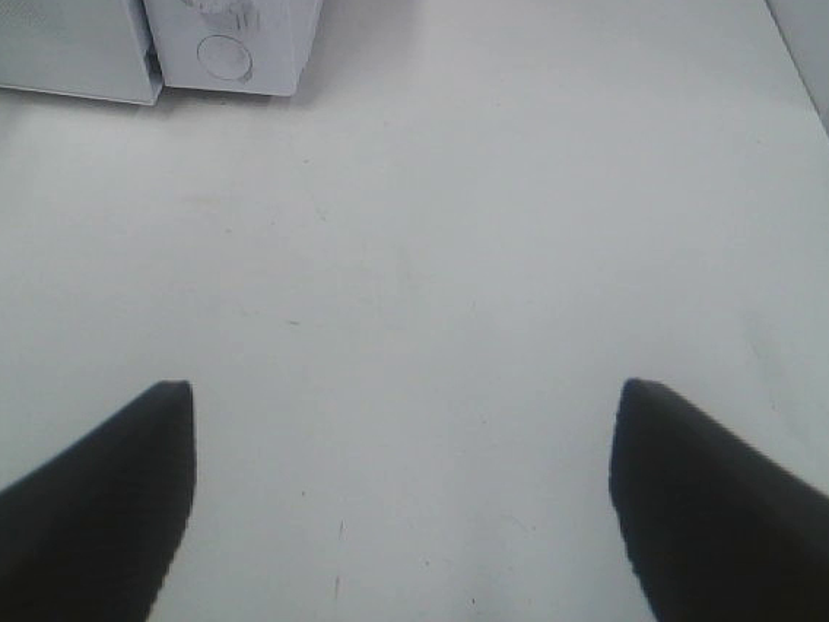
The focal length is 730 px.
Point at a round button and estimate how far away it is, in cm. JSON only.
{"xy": [224, 56], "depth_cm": 49.3}
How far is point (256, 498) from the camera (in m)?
0.35
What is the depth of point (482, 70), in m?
0.57
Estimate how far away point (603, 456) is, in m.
0.38
